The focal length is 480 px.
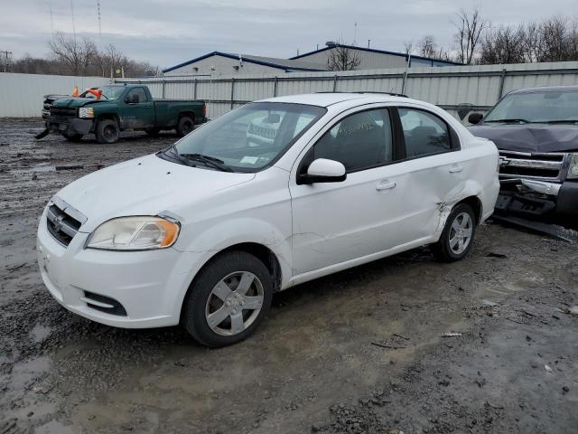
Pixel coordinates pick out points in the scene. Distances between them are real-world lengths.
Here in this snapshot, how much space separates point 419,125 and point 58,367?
142 inches

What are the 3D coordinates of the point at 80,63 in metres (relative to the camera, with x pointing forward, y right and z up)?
(55.31, -23.88, 17.56)

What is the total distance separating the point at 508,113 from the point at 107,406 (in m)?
6.94

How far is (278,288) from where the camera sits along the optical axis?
12.0 ft

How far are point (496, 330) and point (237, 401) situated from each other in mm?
2115

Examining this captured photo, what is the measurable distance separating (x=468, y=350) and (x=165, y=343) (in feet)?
7.02

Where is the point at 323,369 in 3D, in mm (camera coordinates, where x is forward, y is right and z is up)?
(3141, 227, -991)

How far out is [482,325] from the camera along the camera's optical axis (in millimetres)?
3805

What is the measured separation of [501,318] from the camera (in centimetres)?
392

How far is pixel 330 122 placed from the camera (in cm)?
385

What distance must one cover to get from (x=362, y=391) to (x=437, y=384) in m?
0.48

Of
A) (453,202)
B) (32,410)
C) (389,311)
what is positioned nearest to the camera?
(32,410)

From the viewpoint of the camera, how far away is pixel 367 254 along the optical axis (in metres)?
4.16

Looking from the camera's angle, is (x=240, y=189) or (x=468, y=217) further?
(x=468, y=217)

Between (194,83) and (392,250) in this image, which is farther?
(194,83)

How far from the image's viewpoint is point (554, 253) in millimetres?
5578

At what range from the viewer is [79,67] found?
54.9 meters

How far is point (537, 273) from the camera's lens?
4.96 metres

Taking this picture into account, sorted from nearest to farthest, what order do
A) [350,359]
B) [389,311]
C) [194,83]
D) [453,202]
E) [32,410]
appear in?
1. [32,410]
2. [350,359]
3. [389,311]
4. [453,202]
5. [194,83]

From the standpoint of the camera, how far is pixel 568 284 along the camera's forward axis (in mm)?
4680

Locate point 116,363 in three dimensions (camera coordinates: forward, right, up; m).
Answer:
(3.14, -1.13, -0.96)

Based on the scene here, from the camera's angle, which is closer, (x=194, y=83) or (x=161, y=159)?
(x=161, y=159)

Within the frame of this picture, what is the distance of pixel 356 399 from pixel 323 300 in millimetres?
1382
